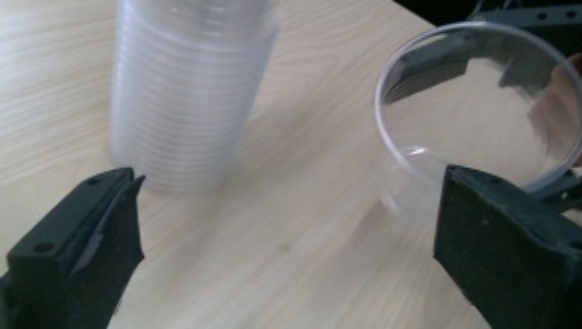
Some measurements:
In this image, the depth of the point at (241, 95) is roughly 19 cm.
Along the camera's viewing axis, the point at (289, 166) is 27 cm out.
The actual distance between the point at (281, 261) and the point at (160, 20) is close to 13 cm.
